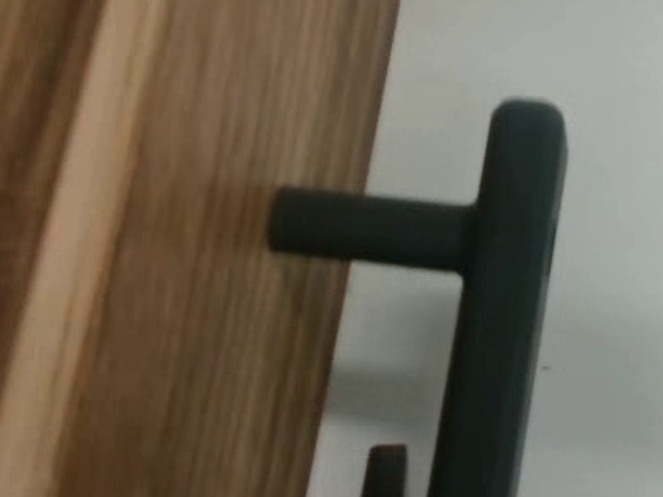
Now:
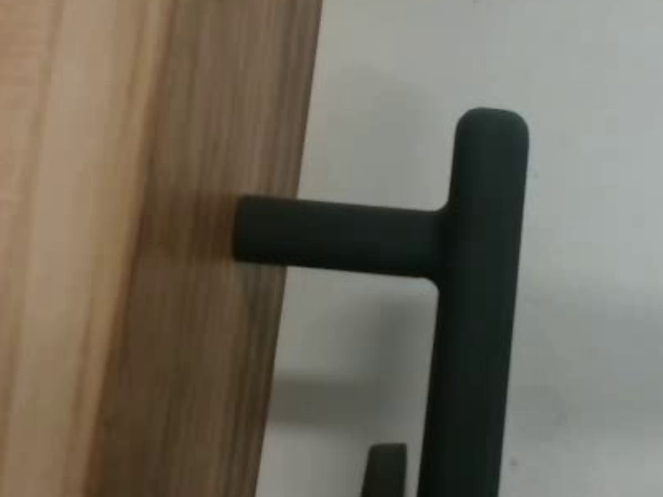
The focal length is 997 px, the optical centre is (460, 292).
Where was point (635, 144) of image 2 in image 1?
out of view
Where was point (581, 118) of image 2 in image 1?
out of view
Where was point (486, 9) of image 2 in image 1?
out of view
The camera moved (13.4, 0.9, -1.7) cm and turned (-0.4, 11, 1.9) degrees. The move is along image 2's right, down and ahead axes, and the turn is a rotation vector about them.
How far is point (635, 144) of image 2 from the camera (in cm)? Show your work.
Same point in image 1: out of view, so can't triangulate
Depth by eye ≈ 27.8 cm
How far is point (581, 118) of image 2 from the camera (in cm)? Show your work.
Same point in image 1: out of view, so can't triangulate
Depth by eye ≈ 28.0 cm
